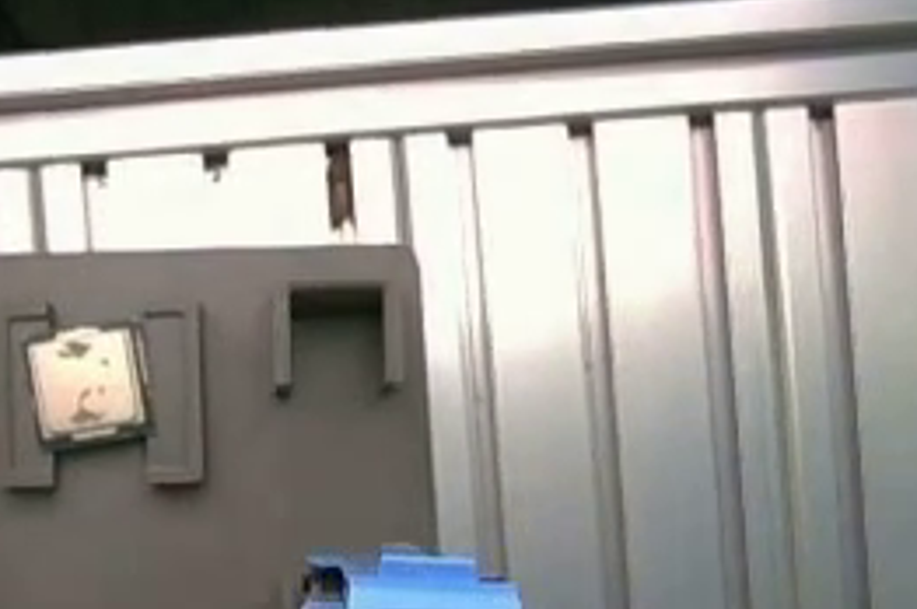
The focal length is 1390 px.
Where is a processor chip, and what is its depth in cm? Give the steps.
Location: (89, 369)
Endpoints: (82, 326), (94, 441)
Apparent size = √((94 - 82)² + (441 - 326)²) = 116 px
Physical size ≈ 3.6 cm
Distance from the camera = focal length × physical size / apparent size = 1390 × 3.6 / 116 = 43.1 cm
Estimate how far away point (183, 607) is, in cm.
44.7
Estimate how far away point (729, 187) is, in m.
0.45
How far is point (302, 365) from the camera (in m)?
0.45
